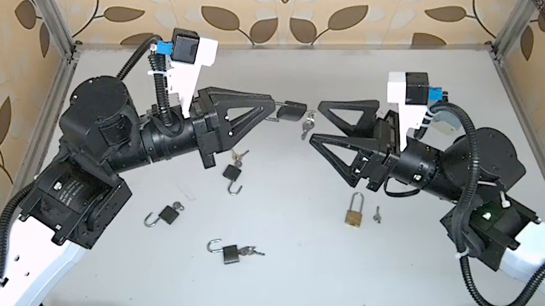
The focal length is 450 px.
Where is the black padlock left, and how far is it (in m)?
(167, 215), 0.932 m
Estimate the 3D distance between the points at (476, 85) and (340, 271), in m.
0.60
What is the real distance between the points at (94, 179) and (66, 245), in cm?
7.0
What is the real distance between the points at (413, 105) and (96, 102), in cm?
34.6
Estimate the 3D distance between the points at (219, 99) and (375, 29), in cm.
81.0
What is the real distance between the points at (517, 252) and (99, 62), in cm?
104.5
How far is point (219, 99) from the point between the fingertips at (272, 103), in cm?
7.2
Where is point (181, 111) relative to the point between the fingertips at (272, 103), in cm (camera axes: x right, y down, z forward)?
-10.2, 0.8, -5.1
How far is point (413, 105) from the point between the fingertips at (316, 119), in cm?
12.3
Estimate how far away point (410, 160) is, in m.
0.56
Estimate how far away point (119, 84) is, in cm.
45.2
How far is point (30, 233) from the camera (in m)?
0.44
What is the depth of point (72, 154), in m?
0.49
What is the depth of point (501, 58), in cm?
126.5
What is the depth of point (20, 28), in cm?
106.8
